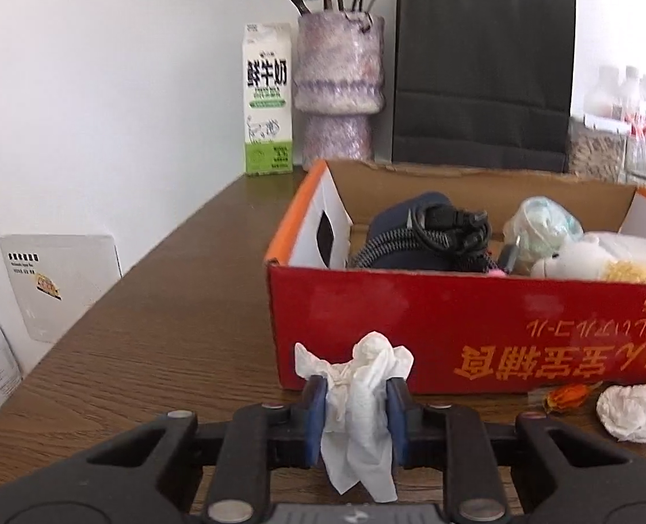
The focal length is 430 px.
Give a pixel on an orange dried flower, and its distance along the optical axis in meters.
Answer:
(565, 396), 0.184 meters

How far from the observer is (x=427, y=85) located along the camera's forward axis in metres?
0.55

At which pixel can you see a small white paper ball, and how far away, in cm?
(635, 410), 15.9 cm

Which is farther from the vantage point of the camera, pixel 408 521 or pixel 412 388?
pixel 412 388

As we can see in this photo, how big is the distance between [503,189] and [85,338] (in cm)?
37.2

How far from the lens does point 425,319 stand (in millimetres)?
182

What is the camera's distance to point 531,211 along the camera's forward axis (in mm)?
302

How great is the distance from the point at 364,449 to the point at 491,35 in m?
0.57

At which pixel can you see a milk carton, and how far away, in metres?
[267, 100], 0.602 metres

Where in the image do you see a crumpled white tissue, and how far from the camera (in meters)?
[361, 396], 0.133 meters

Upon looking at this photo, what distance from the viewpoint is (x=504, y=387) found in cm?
19.7

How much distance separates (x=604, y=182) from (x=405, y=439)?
391mm

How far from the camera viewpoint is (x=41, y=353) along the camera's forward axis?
1069 millimetres

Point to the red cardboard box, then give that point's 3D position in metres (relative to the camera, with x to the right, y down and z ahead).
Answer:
(505, 349), at (0.085, 0.041, 0.186)

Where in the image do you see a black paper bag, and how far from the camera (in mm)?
[482,68], 524 mm

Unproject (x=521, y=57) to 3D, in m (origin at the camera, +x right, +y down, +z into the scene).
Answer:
(0.269, -0.289, 0.504)

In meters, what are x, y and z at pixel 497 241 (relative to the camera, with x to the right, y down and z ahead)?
(0.167, -0.021, 0.387)

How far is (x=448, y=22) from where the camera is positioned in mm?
511

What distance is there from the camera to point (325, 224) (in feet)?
1.01

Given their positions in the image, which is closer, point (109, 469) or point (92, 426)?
point (109, 469)

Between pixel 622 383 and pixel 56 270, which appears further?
pixel 56 270

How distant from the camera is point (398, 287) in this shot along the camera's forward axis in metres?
0.18

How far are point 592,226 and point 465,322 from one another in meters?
0.30
